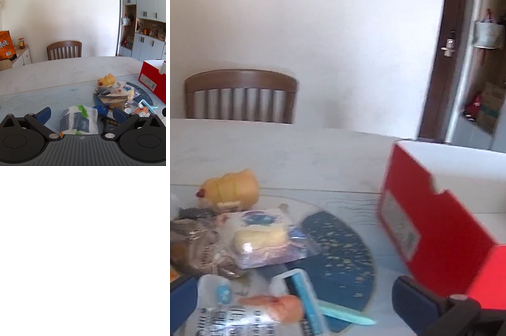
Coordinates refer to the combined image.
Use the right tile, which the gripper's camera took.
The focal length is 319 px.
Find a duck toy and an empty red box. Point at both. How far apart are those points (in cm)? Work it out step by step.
Duck toy: at (230, 188), depth ≈ 37.0 cm
Empty red box: at (474, 229), depth ≈ 22.9 cm
Offset in the image plane ≈ 22.5 cm
Depth offset = 37.0 - 22.9 = 14.1 cm
Distance = √(offset in the image plane² + depth offset²) = √(22.5² + 14.1²) = 26.6 cm
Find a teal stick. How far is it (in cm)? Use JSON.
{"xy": [346, 315], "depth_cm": 26.7}
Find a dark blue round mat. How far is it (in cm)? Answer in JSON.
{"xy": [338, 255], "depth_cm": 34.8}
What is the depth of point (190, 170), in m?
0.480
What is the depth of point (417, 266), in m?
0.317
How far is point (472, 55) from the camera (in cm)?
248.0
